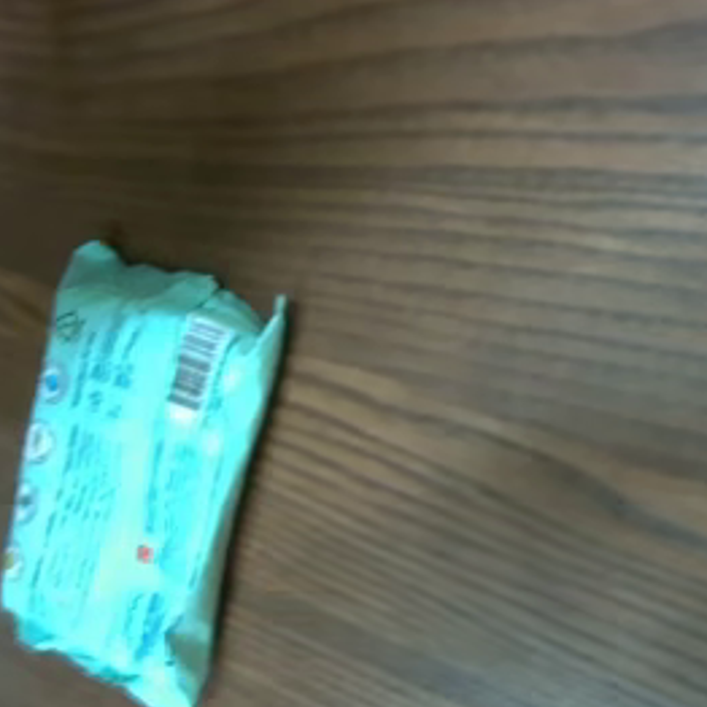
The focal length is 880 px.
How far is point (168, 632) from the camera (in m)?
0.257
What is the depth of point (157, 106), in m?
0.268
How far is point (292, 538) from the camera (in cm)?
26.7
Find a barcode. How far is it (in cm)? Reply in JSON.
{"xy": [209, 335], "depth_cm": 24.4}
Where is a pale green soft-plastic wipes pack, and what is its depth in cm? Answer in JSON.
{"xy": [160, 360], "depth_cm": 24.9}
